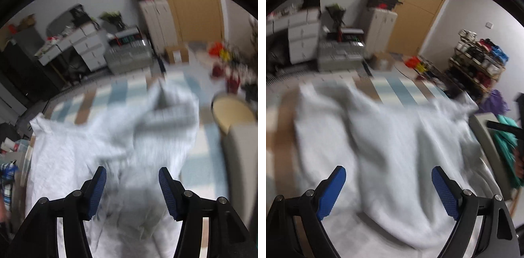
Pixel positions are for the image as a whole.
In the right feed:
The depth at the spot at x=419, y=48 is 190.6 cm.
The spot at x=331, y=60 appears at a camera distance of 93.5 cm.
The segment joining the spot at x=419, y=48 and the spot at x=331, y=60 has a length of 169.2 cm.
The image puts the spot at x=369, y=50 at a depth of 122.3 cm.
Between the spot at x=336, y=40 and the spot at x=381, y=59, the distance is 54.4 cm.
The spot at x=381, y=59 lies at roughly 119.5 cm from the camera.
From the lens, the spot at x=472, y=60 is about 104.8 cm away.
The spot at x=336, y=40 is at a depth of 85.8 cm.
